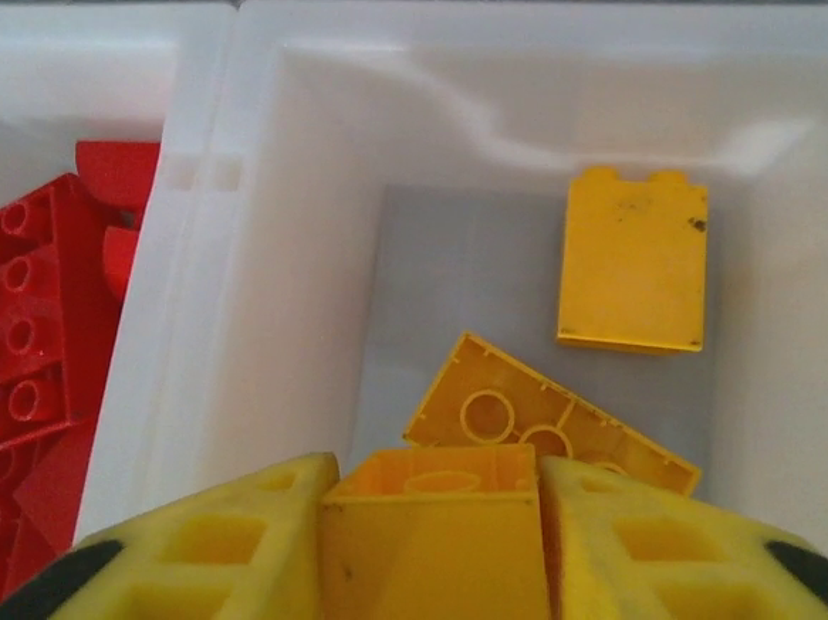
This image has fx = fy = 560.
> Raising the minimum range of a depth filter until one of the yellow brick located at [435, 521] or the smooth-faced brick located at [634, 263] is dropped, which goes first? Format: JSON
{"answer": "the yellow brick"}
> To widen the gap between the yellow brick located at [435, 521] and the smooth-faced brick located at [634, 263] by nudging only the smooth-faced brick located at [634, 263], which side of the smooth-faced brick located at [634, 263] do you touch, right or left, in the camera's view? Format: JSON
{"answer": "left"}
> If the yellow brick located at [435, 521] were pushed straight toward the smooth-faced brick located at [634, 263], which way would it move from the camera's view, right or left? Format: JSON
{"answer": "right"}
